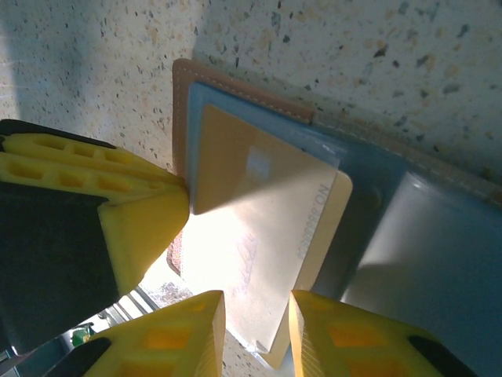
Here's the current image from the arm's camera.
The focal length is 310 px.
To place the card holder at <182, 87> at the pale yellowish credit card, the robot would have to move it horizontally to the right in the image.
The vertical direction in the picture that takes the card holder at <182, 87> to the pale yellowish credit card is down.
